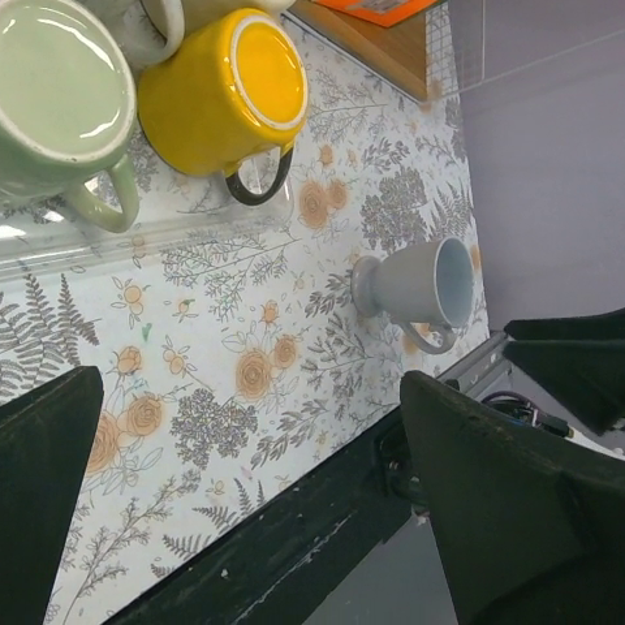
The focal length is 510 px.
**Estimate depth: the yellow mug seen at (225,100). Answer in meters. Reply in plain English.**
From where the picture was taken, the yellow mug seen at (225,100) is about 0.297 meters away.

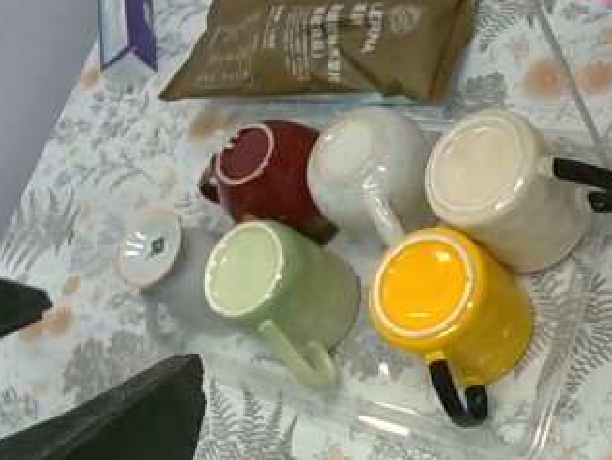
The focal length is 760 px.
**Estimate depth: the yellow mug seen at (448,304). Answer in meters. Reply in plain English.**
From where the picture was taken, the yellow mug seen at (448,304) is about 0.460 meters away.

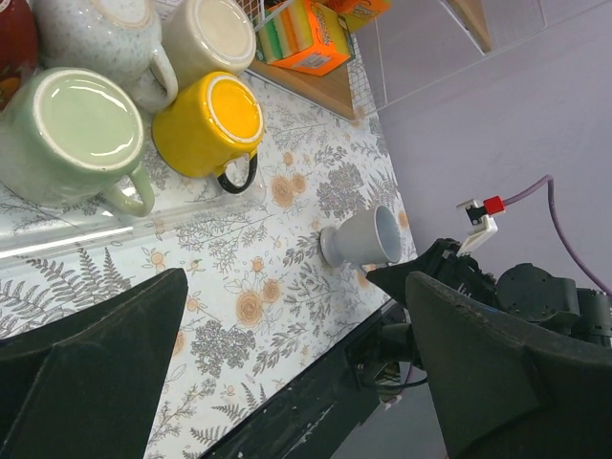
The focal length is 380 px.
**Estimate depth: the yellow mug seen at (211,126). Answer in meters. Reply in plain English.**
From where the picture was taken, the yellow mug seen at (211,126) is about 0.342 meters away.

